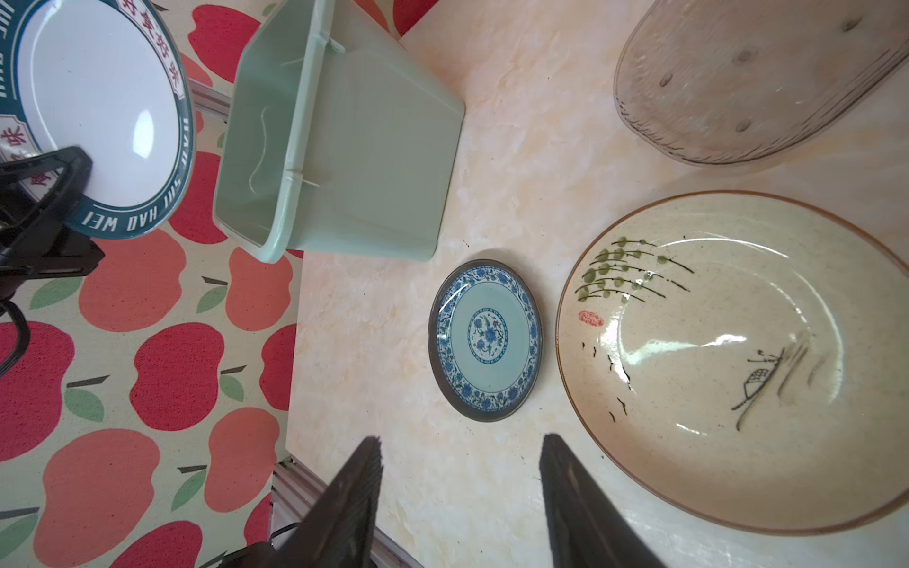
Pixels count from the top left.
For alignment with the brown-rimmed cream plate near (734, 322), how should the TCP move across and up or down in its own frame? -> right: 7.0 in, down: 1.2 in
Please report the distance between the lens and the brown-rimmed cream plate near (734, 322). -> 8.0 in
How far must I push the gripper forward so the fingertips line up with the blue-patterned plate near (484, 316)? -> 8.7 in
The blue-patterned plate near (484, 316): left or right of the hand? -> right
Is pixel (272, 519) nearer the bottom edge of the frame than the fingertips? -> yes
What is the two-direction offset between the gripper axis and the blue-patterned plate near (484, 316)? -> right: 1.2 in, down: 4.2 in
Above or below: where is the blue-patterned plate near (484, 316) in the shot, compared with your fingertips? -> above
